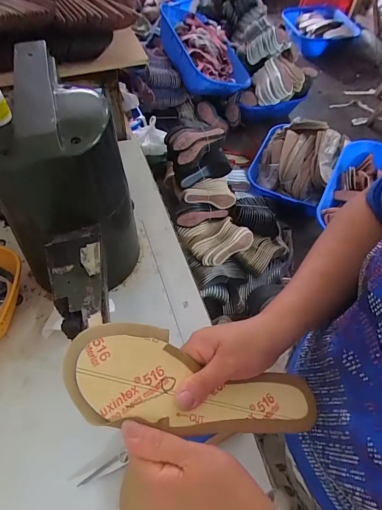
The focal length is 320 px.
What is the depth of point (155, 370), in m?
0.28
